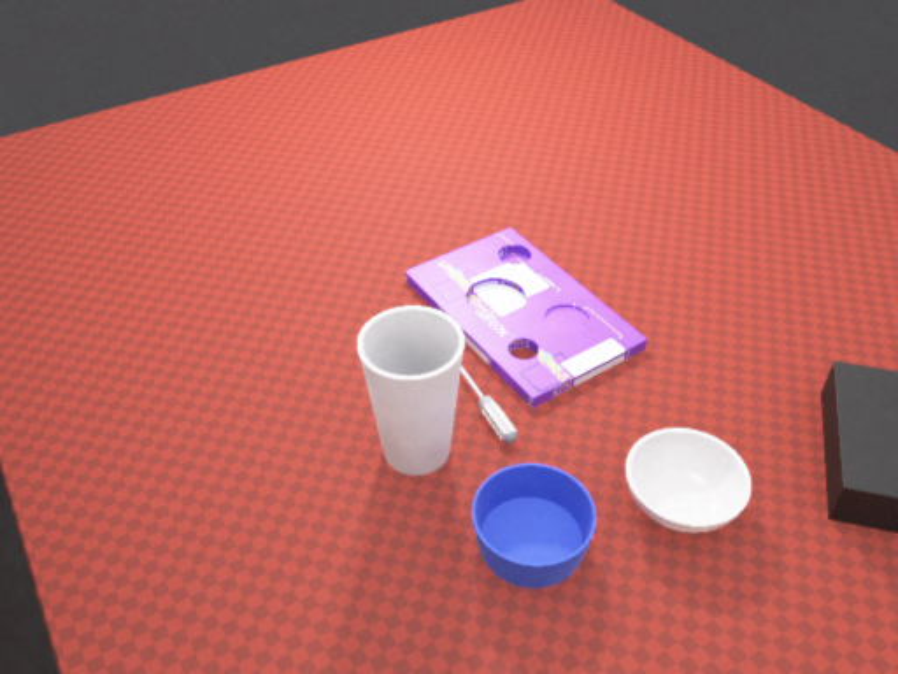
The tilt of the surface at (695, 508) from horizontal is 0°.
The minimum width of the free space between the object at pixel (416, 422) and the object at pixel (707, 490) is 128 millimeters.
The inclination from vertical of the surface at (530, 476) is 7°.
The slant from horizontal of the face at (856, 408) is 0°.
